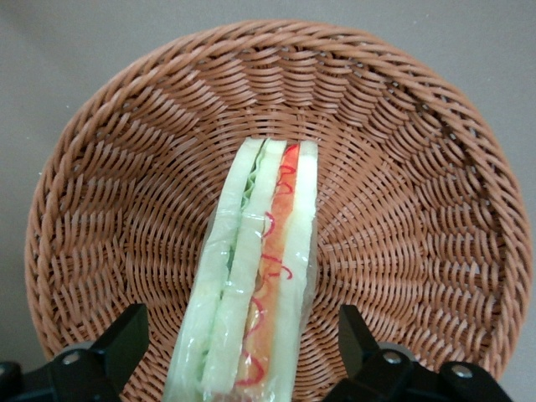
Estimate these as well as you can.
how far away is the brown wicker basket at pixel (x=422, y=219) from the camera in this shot 22.5 cm.
